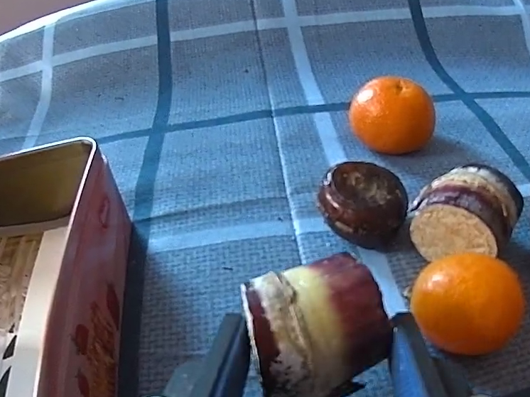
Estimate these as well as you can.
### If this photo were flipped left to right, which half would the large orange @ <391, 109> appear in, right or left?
left

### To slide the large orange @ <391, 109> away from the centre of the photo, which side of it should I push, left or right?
left

